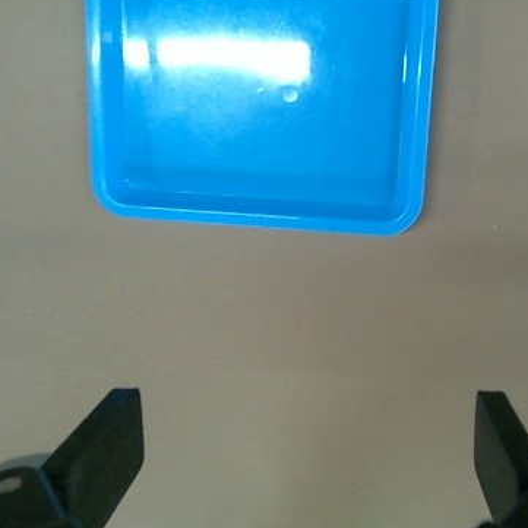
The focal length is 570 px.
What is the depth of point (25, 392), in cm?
65.7
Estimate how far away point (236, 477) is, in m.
0.661
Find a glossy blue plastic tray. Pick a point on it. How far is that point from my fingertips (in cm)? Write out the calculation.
Where the fingertips would meet: pixel (308, 422), depth ≈ 16.4 cm
Glossy blue plastic tray: pixel (262, 73), depth ≈ 56.4 cm
Ahead = object depth - fingertip depth = 56.4 - 16.4 = 40.0 cm
Right of the fingertips ≈ -7.1 cm
Down from the fingertips ≈ -19.6 cm
Total distance = √(ahead² + right² + down²) = √(40.0² + (-7.1)² + (-19.6)²) = 45.1 cm
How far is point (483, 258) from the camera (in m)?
0.588
